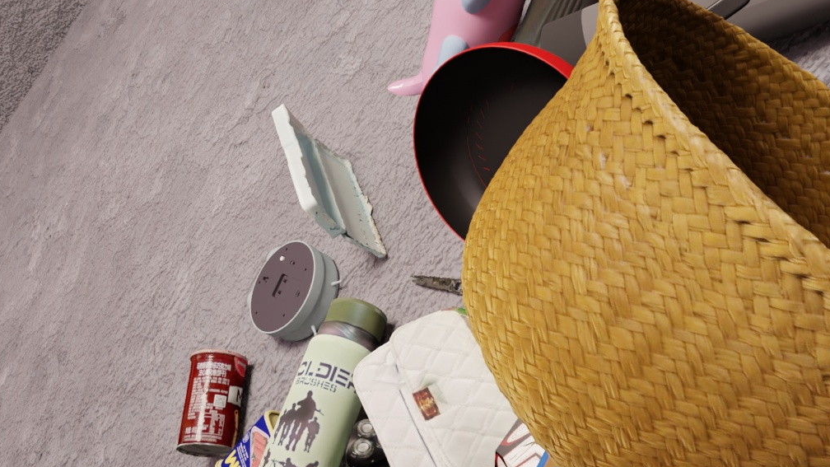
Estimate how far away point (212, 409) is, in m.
0.91
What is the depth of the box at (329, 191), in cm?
90.1
